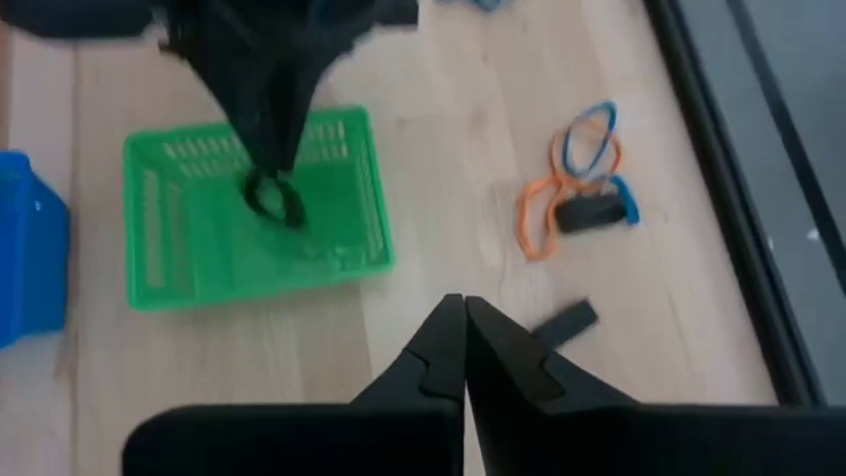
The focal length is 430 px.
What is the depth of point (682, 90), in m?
0.378
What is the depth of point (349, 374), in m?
0.293
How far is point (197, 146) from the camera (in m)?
0.281
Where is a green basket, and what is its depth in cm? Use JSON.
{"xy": [213, 255], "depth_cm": 30.0}
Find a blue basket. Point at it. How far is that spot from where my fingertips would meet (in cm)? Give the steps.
Where the fingertips would meet: pixel (465, 313), depth ≈ 10.9 cm
Blue basket: pixel (33, 210), depth ≈ 24.9 cm
Forward = object depth − fingertip depth = 24.9 − 10.9 = 14.0 cm
Right of the fingertips ≈ -24.1 cm
Down from the fingertips ≈ -3.6 cm
Straight-line distance = √(forward² + right² + down²) = √(14.0² + (-24.1)² + (-3.6)²) = 28.1 cm
